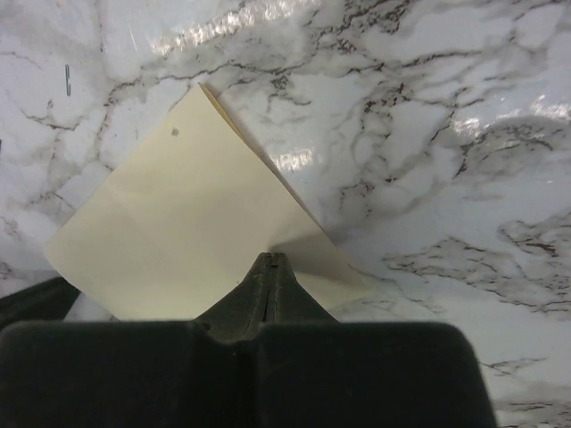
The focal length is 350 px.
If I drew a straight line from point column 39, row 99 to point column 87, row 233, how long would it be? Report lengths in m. 0.067
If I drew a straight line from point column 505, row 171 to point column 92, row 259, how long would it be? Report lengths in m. 0.195
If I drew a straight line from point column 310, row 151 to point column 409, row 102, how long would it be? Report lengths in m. 0.036
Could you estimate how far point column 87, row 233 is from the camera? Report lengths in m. 0.180
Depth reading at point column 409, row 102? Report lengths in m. 0.106
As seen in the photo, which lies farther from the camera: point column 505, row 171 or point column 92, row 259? point column 92, row 259
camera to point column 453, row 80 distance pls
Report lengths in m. 0.100
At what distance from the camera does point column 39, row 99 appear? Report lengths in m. 0.148
